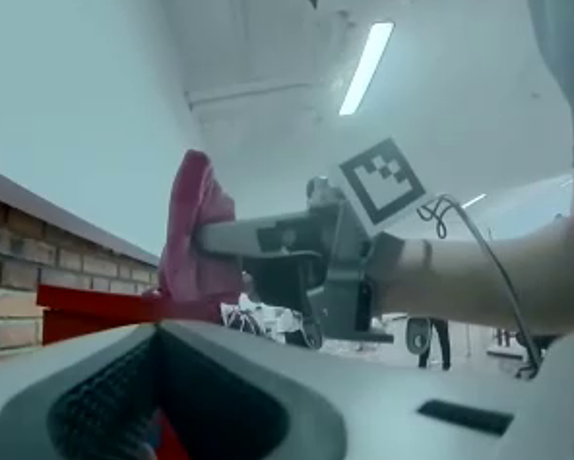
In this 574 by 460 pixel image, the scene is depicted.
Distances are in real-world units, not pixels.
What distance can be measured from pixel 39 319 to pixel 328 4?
2.15 meters

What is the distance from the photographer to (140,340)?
9.3cm

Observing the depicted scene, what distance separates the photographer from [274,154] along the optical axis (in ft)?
12.84

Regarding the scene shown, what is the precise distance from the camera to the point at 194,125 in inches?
100.11

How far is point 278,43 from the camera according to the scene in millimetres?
2302

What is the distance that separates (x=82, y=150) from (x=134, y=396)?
1.784 ft

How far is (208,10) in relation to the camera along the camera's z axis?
5.610ft

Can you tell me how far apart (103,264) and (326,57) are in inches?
105.95

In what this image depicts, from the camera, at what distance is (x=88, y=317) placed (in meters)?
0.24

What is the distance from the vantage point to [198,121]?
2790 mm

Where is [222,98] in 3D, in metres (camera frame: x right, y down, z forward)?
(-0.507, -1.151, 2.377)

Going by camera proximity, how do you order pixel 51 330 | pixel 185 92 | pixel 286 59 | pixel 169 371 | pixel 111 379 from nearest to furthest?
pixel 111 379
pixel 169 371
pixel 51 330
pixel 185 92
pixel 286 59

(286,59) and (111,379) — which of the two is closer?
(111,379)

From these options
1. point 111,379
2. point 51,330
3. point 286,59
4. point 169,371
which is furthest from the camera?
point 286,59

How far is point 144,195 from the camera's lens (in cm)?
86.6

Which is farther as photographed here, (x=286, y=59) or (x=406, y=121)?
(x=406, y=121)

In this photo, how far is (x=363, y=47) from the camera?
2.20m

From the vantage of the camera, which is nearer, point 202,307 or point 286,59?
point 202,307

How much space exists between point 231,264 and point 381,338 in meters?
0.14

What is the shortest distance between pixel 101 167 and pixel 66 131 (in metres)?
0.16

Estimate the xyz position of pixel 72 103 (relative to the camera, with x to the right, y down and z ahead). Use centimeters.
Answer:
(-39.1, -23.8, 41.4)

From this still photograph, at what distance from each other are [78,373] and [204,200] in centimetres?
20.4

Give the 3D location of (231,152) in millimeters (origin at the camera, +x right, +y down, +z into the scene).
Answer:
(-652, -966, 3584)
